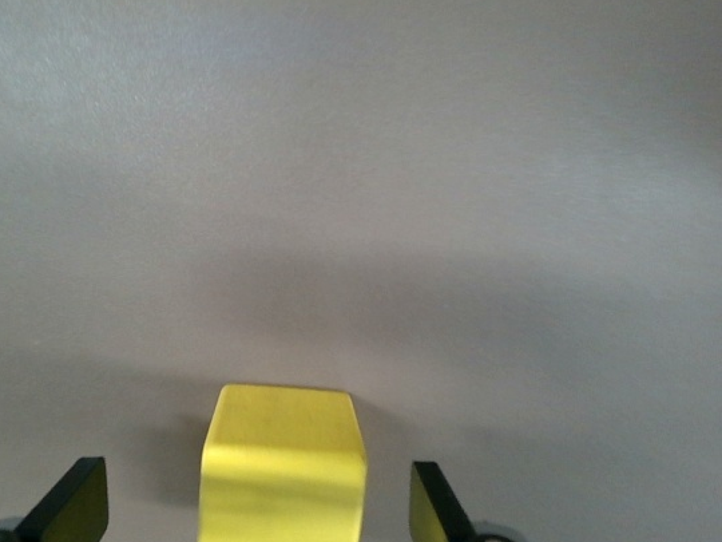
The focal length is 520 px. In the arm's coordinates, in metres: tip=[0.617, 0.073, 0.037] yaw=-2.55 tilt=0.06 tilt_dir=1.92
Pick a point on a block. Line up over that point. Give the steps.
Block: at (282, 491)
Spot straight below the gripper: (263, 474)
Error right in the image ≈ 0.007 m
Error up in the image ≈ -0.001 m
Image right, in the arm's axes = (cos(yaw), sin(yaw)) = (cos(-2.55), sin(-2.55)) = (-0.830, -0.558)
Image up, in the arm's axes = (-sin(yaw), cos(yaw)) = (0.558, -0.830)
Move = error right · image right + error up · image up = 0.007 · (-0.830, -0.558) + (-0.001) · (0.558, -0.830) = (-0.006, -0.003) m
New position = tip + move = (0.617, 0.073) + (-0.006, -0.003) = (0.611, 0.070) m
Distance to move = √((-0.006)² + (-0.003)²) = 0.007 m
Lined up before moving (within 0.02 m)? 0.007 < 0.02, so yes
